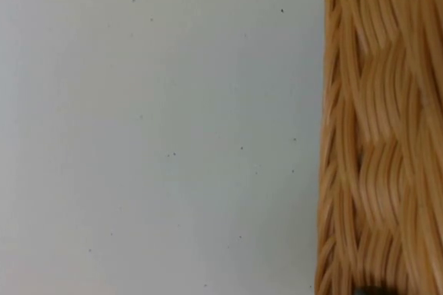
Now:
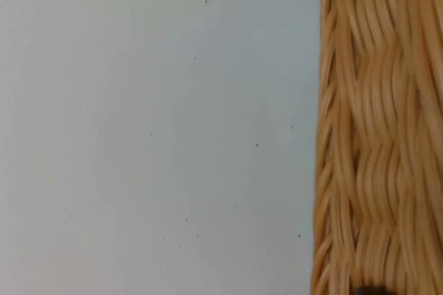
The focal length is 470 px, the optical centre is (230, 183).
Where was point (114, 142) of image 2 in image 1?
out of view
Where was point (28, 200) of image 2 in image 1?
out of view
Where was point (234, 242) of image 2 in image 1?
[197, 24]
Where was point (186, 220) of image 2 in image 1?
[131, 1]
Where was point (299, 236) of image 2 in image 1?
[278, 9]
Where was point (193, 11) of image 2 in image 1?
out of view
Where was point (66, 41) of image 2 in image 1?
out of view
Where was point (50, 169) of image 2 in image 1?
out of view
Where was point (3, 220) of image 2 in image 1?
out of view
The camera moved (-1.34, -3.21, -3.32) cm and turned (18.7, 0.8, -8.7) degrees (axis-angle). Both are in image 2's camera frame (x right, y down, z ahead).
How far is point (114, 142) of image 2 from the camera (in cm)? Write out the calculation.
Match in image 1: out of view, so can't triangulate
Depth by eye ≈ 22.7 cm
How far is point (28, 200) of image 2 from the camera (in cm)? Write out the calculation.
Match in image 1: out of view, so can't triangulate
Depth by eye ≈ 20.5 cm
